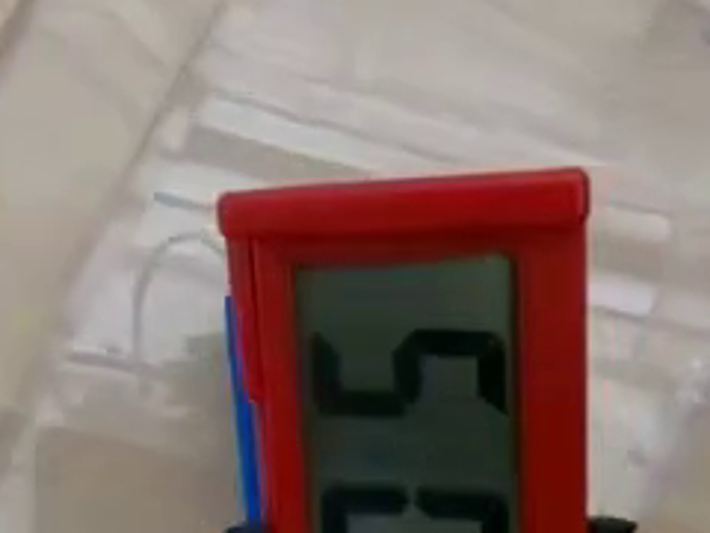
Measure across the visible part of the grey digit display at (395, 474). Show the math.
Real size ≈ 2.0 cm
Edge pixels: (310, 477), (517, 472)
Apparent size = √((517 - 310)² + (477 - 472)²) = 207 px
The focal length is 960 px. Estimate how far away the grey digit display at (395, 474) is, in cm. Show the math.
Distance from the camera = focal length · real size / apparent size = 960 · 2.0 / 207 = 9.3 cm
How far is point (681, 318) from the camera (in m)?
0.233
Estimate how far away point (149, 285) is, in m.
0.218
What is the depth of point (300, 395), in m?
0.093
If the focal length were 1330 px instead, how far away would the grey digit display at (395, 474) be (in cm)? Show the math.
Distance from the camera = focal length · real size / apparent size = 1330 · 2.0 / 207 = 12.9 cm
